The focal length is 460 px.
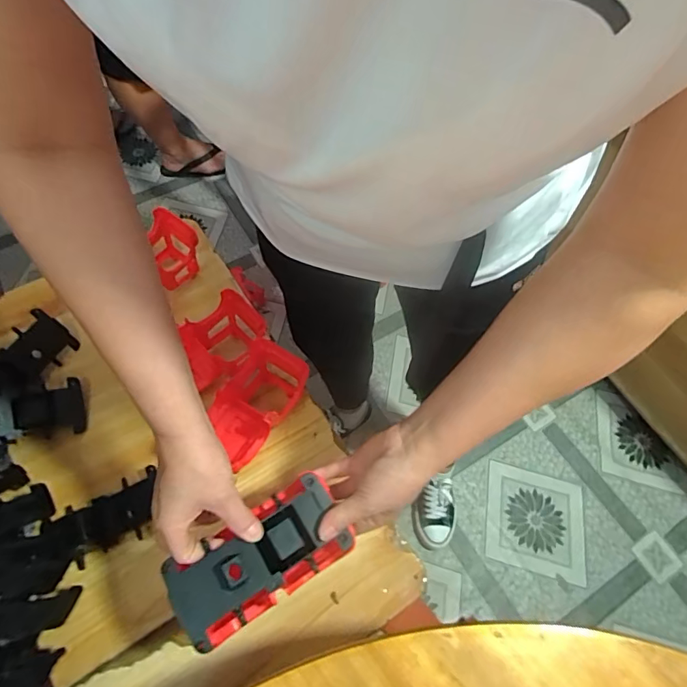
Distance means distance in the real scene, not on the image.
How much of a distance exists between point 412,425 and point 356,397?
0.705 meters

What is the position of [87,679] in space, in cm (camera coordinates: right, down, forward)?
(-26.3, 34.5, 46.8)

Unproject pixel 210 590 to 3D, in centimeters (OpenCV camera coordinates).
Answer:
(-10.7, 19.8, 36.6)

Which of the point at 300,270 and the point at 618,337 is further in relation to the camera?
the point at 300,270

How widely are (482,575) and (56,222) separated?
1086 millimetres

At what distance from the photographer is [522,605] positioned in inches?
39.84

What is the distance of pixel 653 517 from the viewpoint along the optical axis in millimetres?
1110

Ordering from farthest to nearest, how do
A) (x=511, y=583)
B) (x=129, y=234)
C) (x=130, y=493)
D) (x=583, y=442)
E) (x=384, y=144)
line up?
(x=583, y=442)
(x=511, y=583)
(x=130, y=493)
(x=129, y=234)
(x=384, y=144)

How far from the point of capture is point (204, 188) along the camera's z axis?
1.563 meters

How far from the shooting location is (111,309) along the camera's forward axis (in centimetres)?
30.7

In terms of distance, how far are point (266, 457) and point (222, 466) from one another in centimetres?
23.2

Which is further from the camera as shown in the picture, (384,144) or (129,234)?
(129,234)

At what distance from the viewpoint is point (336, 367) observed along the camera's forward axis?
111.0cm

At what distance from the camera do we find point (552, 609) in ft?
3.309

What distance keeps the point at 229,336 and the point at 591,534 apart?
987mm

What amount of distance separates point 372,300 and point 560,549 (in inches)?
29.05

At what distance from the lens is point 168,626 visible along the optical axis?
1.634ft

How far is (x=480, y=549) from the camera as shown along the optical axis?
41.90 inches

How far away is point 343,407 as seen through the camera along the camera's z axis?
107.9 cm

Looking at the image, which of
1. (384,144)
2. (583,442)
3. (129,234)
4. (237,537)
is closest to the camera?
(384,144)

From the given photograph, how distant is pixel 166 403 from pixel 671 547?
1.242 metres

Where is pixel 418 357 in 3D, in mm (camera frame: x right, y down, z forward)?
(109, 20, 658)
